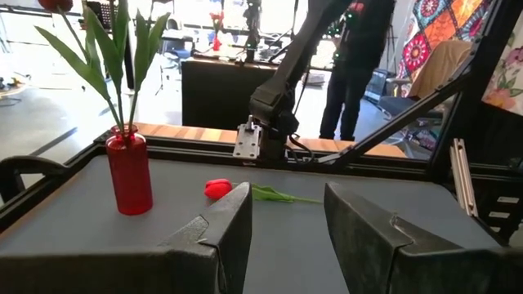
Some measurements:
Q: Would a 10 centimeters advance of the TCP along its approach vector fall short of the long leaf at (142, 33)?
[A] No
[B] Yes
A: [B] Yes
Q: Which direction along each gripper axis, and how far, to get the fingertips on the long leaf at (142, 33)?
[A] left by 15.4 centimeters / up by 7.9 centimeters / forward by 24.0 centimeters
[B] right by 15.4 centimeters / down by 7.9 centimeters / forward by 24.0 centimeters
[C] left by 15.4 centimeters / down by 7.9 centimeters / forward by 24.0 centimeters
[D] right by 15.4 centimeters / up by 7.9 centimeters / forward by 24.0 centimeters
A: [A] left by 15.4 centimeters / up by 7.9 centimeters / forward by 24.0 centimeters
